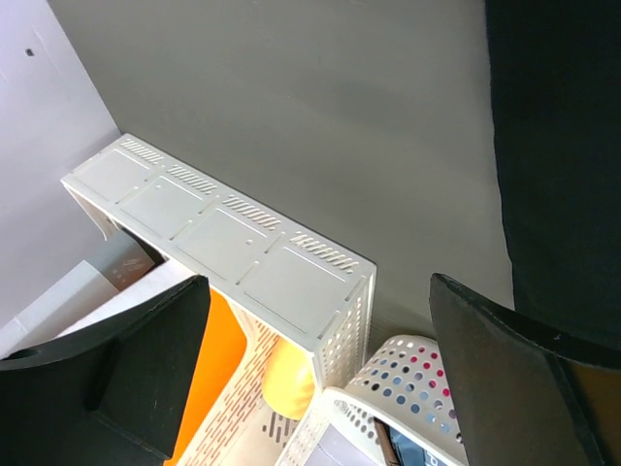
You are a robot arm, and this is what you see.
What sideways direction in this view does the black cloth located at (x=555, y=50) need to be moved for it to be in line with the gripper? -> Left.
Which horizontal direction in the frame leads the black cloth located at (x=555, y=50) to the white basket located at (x=294, y=285)? -> Left.
Judging by depth from the camera, is the white basket located at (x=294, y=285) closer or farther than the black cloth located at (x=555, y=50)? -> Farther.
Ignoring horizontal offset, is the black cloth located at (x=555, y=50) down or up from the white basket located at (x=294, y=285) in the frame? -> Up.
